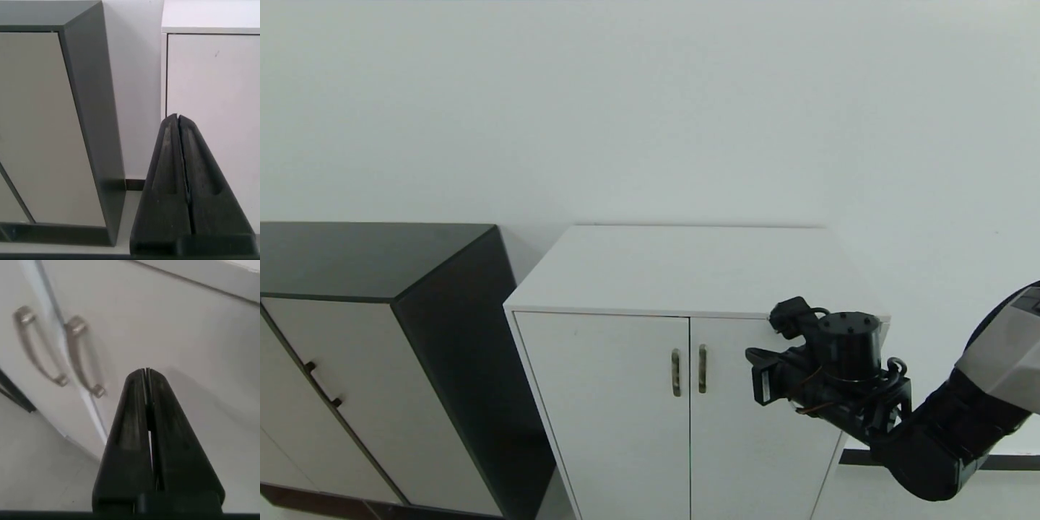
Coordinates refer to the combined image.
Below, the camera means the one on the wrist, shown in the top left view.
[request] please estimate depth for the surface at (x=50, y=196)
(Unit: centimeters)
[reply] Around 73 centimeters.
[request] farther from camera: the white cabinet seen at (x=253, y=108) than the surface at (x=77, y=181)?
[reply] nope
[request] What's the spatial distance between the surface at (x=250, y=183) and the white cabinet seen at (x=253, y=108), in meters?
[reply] They're about 0.23 meters apart.
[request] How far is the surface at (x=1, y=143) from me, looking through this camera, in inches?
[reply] The camera is 24 inches from the surface at (x=1, y=143).
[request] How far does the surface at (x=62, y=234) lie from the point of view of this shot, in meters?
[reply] It's 0.91 meters away.
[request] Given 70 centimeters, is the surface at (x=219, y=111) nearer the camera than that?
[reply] yep
